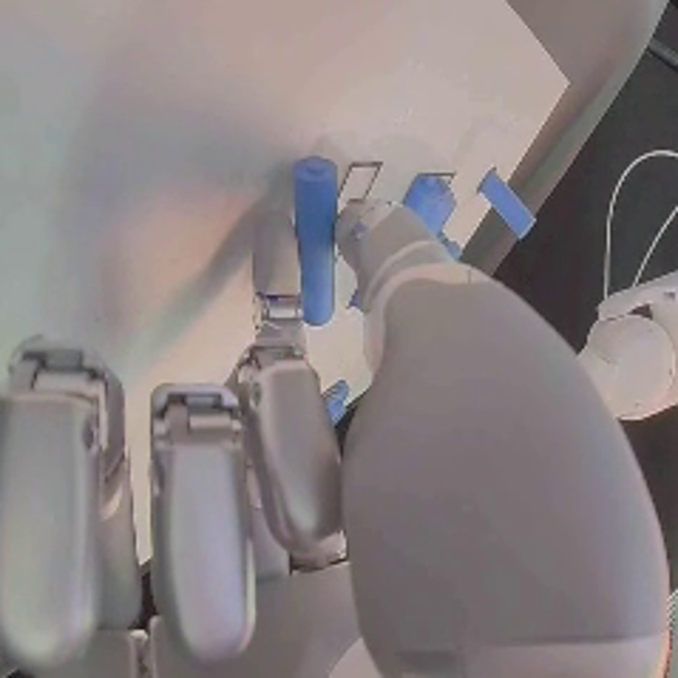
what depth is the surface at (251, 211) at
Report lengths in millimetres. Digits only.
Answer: 121
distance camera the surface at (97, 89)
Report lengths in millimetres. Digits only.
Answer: 62
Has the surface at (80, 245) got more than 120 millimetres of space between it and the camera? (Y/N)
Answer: N
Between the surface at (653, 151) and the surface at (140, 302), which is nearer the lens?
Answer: surface at (140, 302)
